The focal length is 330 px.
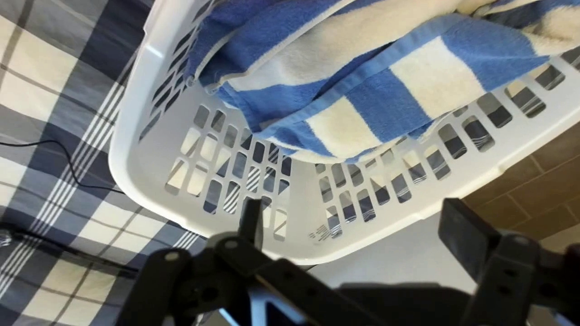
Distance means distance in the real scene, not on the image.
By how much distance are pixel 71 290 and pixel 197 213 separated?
610 mm

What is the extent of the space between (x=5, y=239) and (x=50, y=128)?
33.3 cm

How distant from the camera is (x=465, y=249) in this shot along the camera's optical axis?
0.138 metres

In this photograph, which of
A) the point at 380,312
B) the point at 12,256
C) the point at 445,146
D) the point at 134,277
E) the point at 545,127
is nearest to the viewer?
the point at 380,312

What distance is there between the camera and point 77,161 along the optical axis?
0.679 meters

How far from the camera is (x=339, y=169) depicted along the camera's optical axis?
629 millimetres

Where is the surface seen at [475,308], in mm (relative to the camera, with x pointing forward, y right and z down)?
(76, 42, 33)

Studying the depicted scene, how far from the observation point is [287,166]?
2.265 feet

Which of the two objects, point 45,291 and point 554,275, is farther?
point 45,291

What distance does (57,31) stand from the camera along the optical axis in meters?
0.497

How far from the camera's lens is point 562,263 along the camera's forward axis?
0.111m

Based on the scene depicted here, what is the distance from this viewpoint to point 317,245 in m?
0.573

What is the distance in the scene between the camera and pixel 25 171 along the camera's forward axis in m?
0.684

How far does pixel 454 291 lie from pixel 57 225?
0.930 m

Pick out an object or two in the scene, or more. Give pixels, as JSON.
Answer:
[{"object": "basket", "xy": [135, 176]}, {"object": "towel", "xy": [376, 76]}]

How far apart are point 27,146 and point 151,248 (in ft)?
1.279

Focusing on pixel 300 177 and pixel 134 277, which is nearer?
pixel 300 177

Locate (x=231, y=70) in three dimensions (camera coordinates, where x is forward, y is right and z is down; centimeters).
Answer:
(35.6, -6.5, -10.2)
